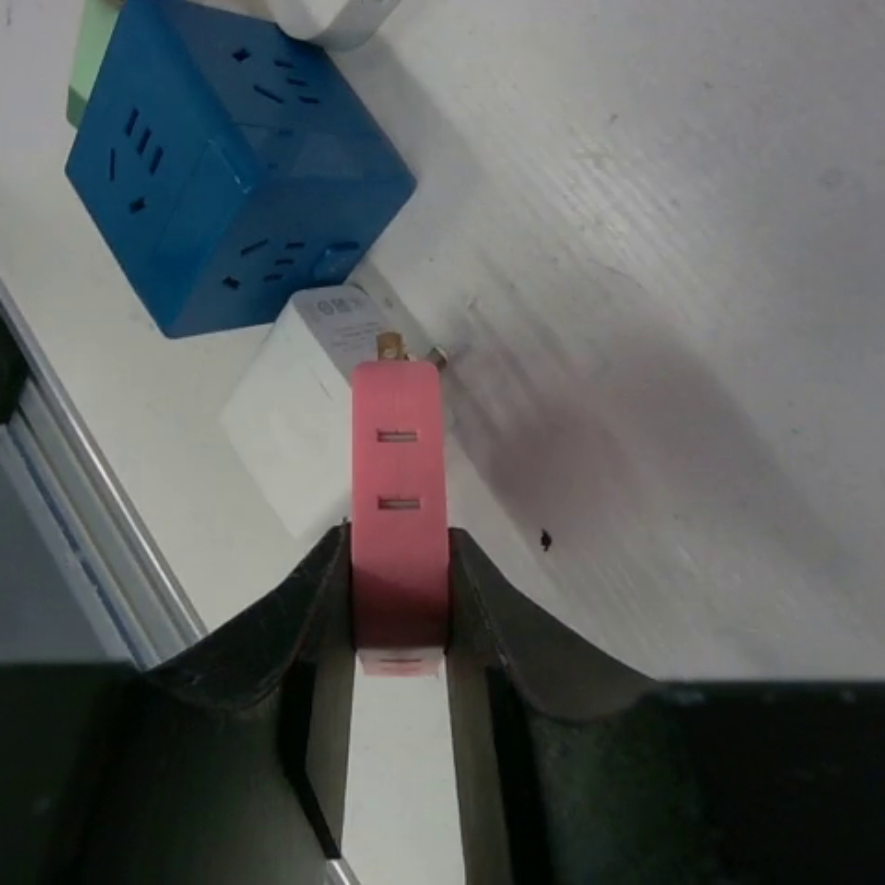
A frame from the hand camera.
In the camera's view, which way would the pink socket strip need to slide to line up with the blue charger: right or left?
left
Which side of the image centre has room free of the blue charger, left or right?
right
